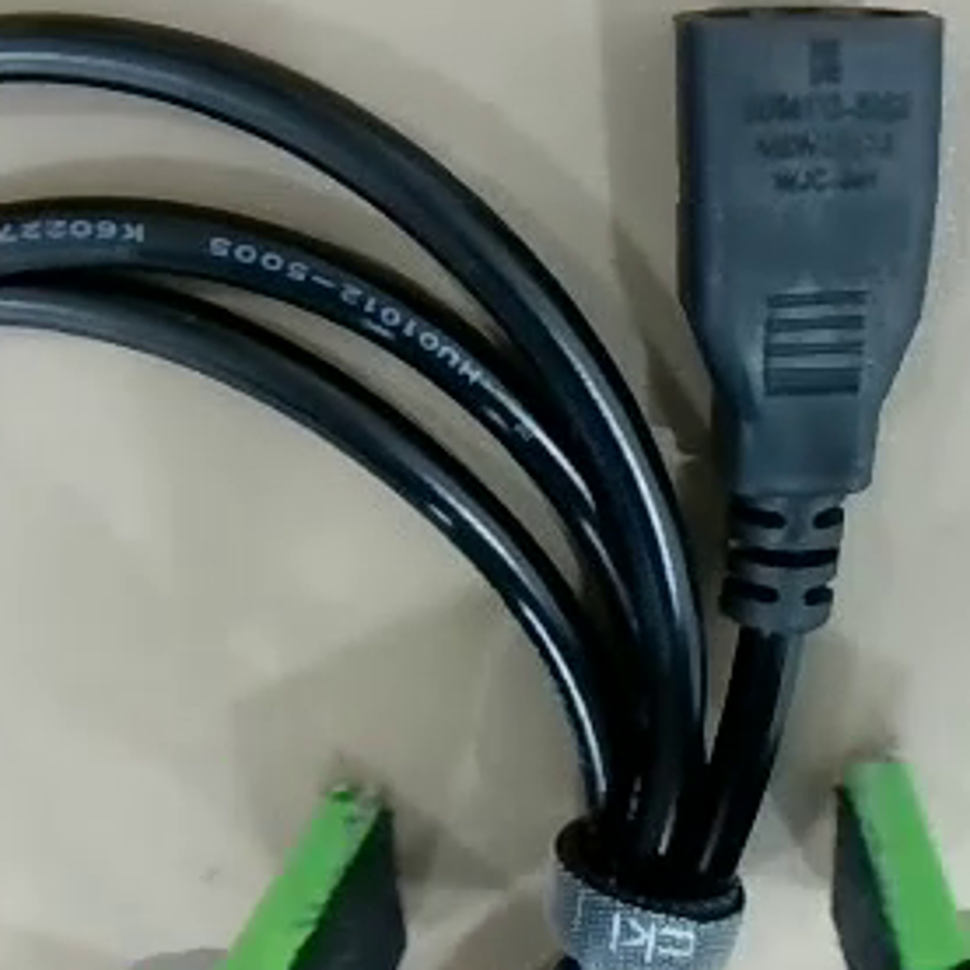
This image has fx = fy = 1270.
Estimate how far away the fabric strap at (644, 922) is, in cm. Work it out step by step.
True size ≈ 2.1 cm
Opposite edges: (555, 890), (729, 954)
Size in pixels = √((729 − 555)² + (954 − 890)²) = 185 px
Distance from the camera = focal length × true size ÷ size in pixels = 1270 × 2.1 ÷ 185 = 14.4 cm
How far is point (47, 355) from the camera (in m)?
0.120
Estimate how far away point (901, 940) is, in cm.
11.4
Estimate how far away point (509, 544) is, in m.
0.127
